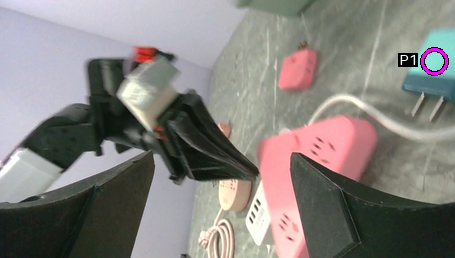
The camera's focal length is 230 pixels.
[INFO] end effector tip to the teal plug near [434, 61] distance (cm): 15.6
